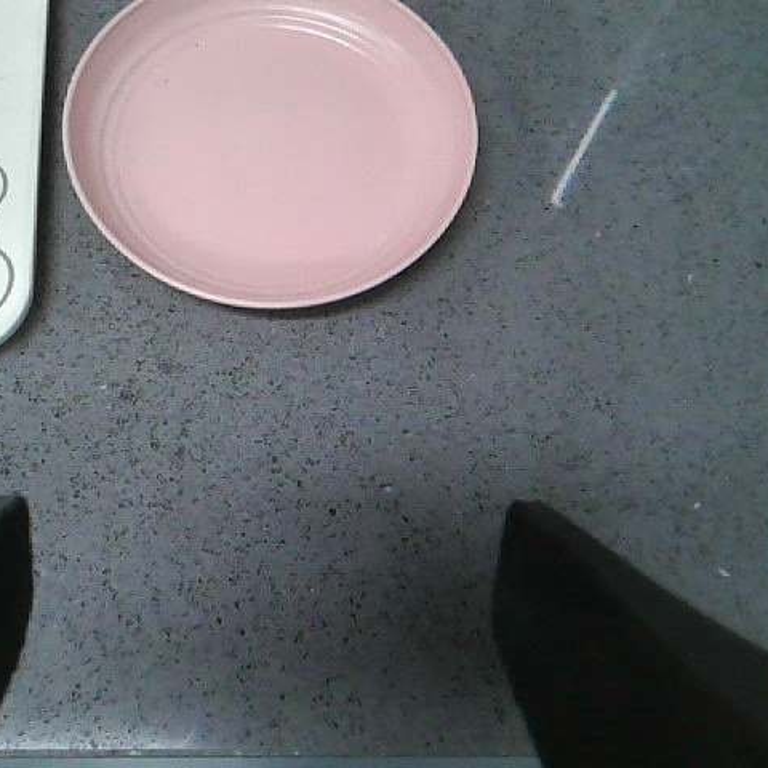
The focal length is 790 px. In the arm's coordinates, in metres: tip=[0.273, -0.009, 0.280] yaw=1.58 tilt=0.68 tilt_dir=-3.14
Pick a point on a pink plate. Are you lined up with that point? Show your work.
Pink plate: pixel (274, 152)
Where the gripper would land if it went straight down: (259, 595)
Error right in the image: about 0.005 m
Error up in the image: about 0.214 m
Image right, in the arm's axes = (cos(yaw), sin(yaw)) = (cos(1.58), sin(1.58)) = (-0.009, 1.000)
Image up, in the arm's axes = (-sin(yaw), cos(yaw)) = (-1.000, -0.009)
Move = error right * image right + error up * image up = 0.005 * (-0.009, 1.000) + 0.214 * (-1.000, -0.009) = (-0.214, 0.003) m
Goal = tip + move = (0.273, -0.009) + (-0.214, 0.003) = (0.059, -0.006) m
Length of the move = sqrt((-0.214)^2 + 0.003^2) = 0.214 m
Lined up (within 0.02 m)? 0.214 >= 0.02, so no
